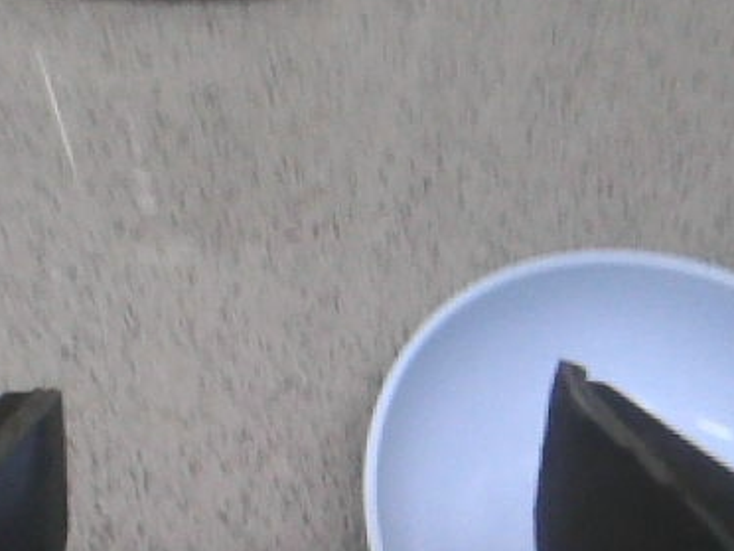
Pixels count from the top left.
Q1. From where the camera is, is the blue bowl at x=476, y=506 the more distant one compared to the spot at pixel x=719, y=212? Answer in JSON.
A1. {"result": false}

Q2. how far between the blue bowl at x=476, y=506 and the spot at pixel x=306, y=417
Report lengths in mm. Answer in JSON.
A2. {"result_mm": 53}

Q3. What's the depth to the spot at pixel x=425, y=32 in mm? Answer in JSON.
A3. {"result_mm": 380}

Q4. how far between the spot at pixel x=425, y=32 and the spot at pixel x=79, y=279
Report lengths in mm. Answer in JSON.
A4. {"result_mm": 169}

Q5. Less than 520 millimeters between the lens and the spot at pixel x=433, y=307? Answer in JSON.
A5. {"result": true}

